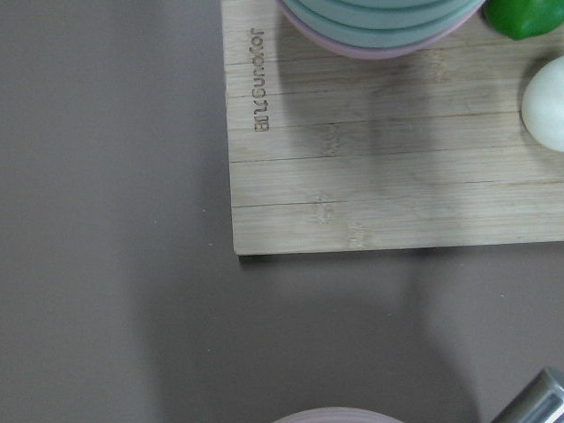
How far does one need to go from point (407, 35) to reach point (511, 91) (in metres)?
0.115

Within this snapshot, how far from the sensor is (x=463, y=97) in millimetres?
280

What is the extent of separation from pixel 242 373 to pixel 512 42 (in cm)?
29.5

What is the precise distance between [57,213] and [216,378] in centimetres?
17.1

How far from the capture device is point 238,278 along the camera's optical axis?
0.305 m

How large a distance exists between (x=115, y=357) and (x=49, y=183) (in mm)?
140

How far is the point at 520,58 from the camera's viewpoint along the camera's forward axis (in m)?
0.276

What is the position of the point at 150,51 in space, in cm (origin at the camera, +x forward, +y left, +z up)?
(30.6, 9.6, 11.7)

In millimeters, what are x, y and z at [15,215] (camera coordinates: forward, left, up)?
(320, 203, -3)

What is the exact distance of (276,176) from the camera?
0.950ft

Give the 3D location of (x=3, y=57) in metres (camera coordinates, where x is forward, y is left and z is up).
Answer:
(0.317, 0.212, 0.117)

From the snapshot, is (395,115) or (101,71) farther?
(101,71)

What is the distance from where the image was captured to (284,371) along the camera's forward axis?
305 millimetres

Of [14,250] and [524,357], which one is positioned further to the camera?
[14,250]

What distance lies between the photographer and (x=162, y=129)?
0.307 metres

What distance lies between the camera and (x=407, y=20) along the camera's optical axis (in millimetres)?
192

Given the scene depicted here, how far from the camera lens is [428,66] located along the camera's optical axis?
281 mm

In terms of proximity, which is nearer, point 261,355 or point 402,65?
point 402,65

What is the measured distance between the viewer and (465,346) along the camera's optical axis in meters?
0.292

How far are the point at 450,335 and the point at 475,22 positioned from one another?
0.697 feet

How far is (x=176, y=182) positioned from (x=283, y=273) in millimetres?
102
